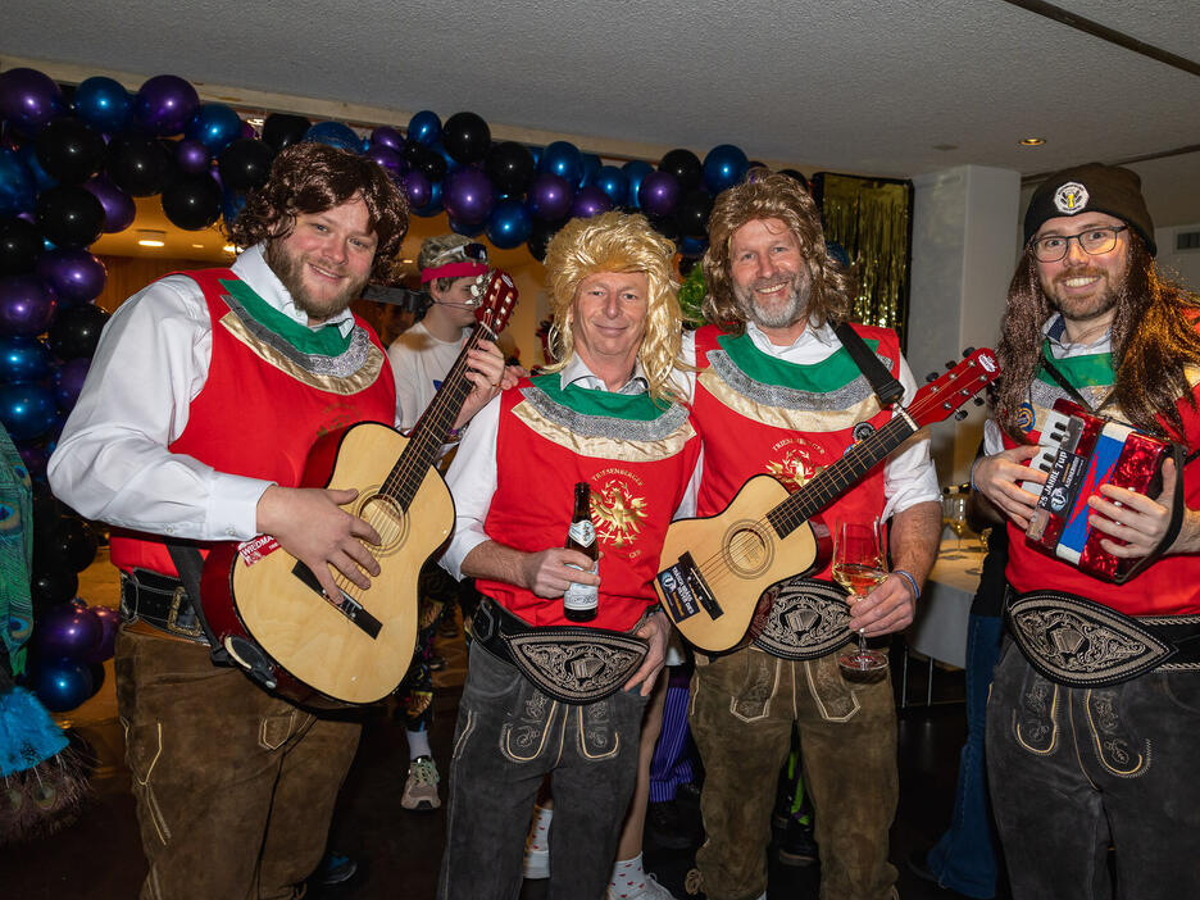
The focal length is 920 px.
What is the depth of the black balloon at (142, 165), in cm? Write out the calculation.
Edge pixels: (106, 164), (171, 164)
Real size ≈ 30.0 cm
Size in pixels = 171 - 106 = 65 px
Distance from the camera = focal length * real size / size in pixels = 920 * 30.0 / 65 = 424.6 cm
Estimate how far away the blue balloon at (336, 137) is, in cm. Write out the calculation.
Edge pixels: (307, 131), (362, 144)
Real size ≈ 17.5 cm
Size in pixels = sqrt((362 - 307)^2 + (144 - 131)^2) = 57 px
Distance from the camera = focal length * real size / size in pixels = 920 * 17.5 / 57 = 282.5 cm
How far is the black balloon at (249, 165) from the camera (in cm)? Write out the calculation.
Edge pixels: (217, 159), (273, 159)
Real size ≈ 25.9 cm
Size in pixels = 273 - 217 = 56 px
Distance from the camera = focal length * real size / size in pixels = 920 * 25.9 / 56 = 425.5 cm
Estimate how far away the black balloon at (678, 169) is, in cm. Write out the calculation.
Edge pixels: (658, 169), (702, 169)
Real size ≈ 26.5 cm
Size in pixels = 702 - 658 = 44 px
Distance from the camera = focal length * real size / size in pixels = 920 * 26.5 / 44 = 554.1 cm
